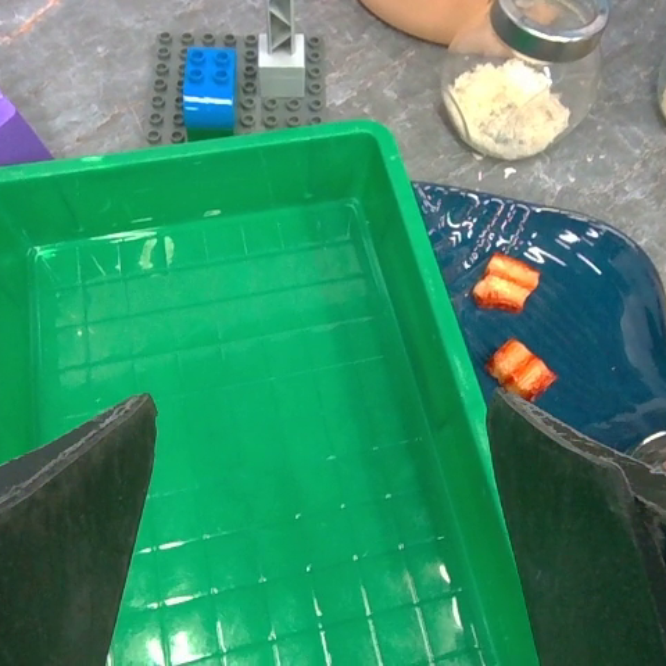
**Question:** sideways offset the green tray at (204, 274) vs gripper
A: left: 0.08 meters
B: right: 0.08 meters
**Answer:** A

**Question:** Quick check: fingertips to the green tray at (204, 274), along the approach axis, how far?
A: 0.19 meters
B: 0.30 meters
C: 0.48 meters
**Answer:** A

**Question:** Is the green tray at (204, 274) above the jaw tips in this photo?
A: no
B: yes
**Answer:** B

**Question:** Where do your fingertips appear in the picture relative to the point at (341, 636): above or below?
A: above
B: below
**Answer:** A

